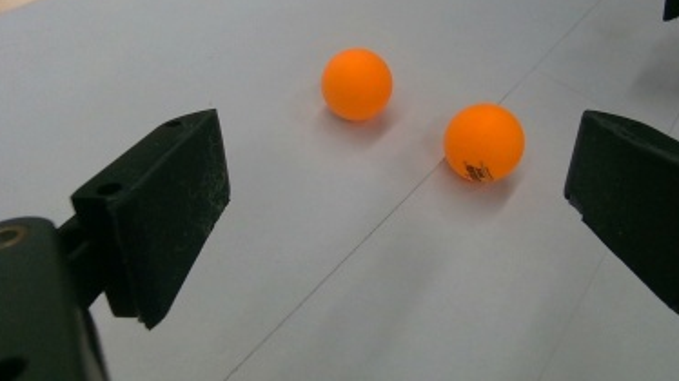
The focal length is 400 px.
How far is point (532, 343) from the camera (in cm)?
16.5
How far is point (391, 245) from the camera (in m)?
0.187
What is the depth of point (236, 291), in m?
0.169
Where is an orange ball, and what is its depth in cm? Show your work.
Pixel: (356, 80)
Edge pixels: (356, 49), (356, 120)
Span in the image = 120 - 49 = 71 px
True span ≈ 3.8 cm
Depth = focal length · true span / span in the image = 400 · 3.8 / 71 = 21.4 cm
